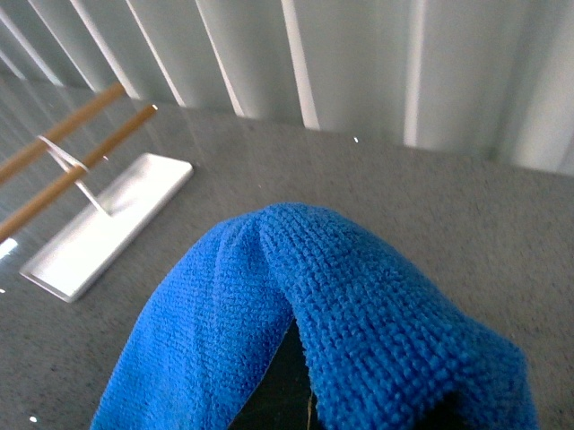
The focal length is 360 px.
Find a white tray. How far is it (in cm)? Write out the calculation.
Position in the image: (76, 255)
Edge pixels: (44, 287), (177, 160)
Apparent size = sqrt((177 - 44)^2 + (287 - 160)^2) = 184 px
Physical size ≈ 25.2 cm
Distance from the camera = focal length * physical size / apparent size = 360 * 25.2 / 184 = 49.3 cm
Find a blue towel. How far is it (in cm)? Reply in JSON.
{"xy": [389, 347], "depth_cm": 6.2}
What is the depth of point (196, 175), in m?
0.541
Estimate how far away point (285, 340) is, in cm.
6.9
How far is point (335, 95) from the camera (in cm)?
51.8
